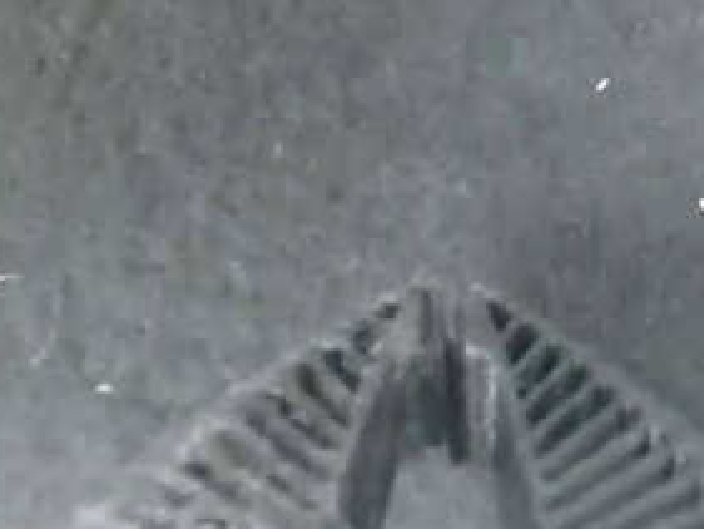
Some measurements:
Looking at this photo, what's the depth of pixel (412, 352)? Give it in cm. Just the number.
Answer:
11.9
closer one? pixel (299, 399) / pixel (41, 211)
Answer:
pixel (299, 399)
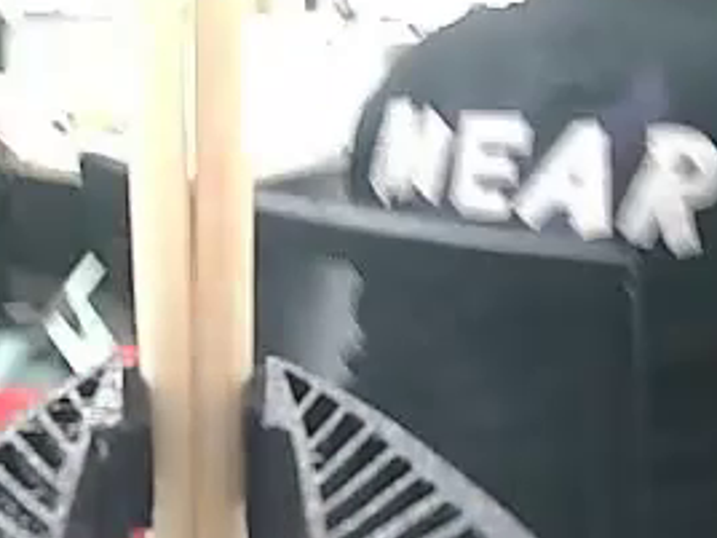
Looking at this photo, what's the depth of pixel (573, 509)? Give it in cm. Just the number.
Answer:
76.8
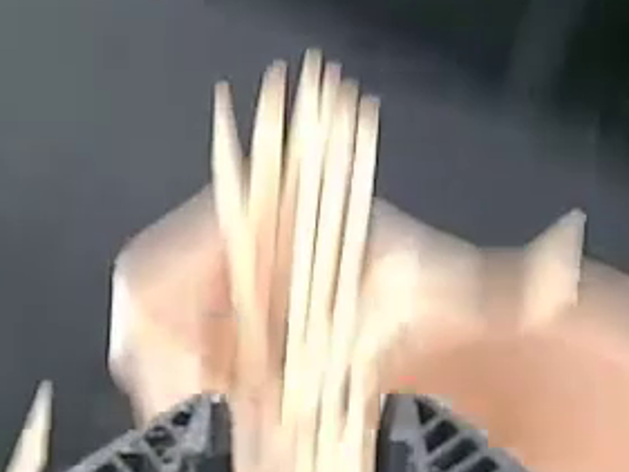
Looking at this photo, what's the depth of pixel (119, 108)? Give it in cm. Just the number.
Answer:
52.5
